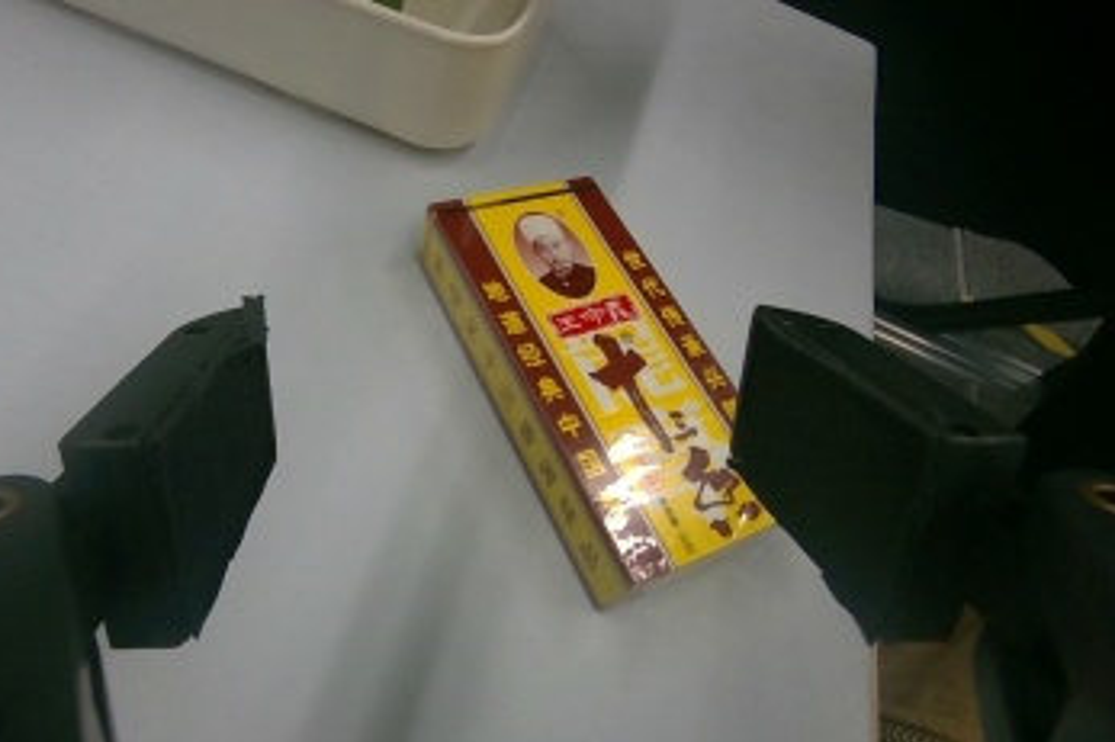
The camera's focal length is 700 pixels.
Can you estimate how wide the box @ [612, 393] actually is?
The box @ [612, 393]: about 6.1 cm.
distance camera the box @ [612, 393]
Close to 18.1 cm.
